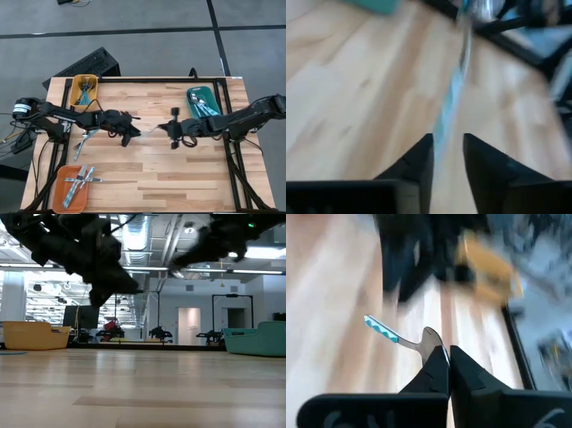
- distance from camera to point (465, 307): 0.51 meters
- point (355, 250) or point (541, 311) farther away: point (541, 311)
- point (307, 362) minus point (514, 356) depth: -0.27 meters
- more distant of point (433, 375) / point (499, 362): point (499, 362)
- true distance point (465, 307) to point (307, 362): 0.38 meters
